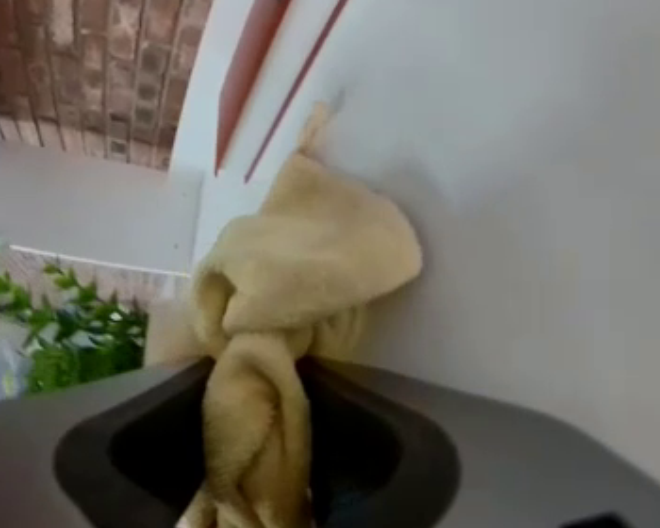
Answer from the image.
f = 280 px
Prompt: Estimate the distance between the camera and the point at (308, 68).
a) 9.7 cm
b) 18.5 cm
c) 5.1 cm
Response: b) 18.5 cm

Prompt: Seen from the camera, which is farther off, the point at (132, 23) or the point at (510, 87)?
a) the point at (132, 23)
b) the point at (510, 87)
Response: a) the point at (132, 23)

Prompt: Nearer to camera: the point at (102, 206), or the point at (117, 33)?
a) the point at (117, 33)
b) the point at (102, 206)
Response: a) the point at (117, 33)

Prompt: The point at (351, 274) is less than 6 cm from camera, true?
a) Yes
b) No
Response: b) No

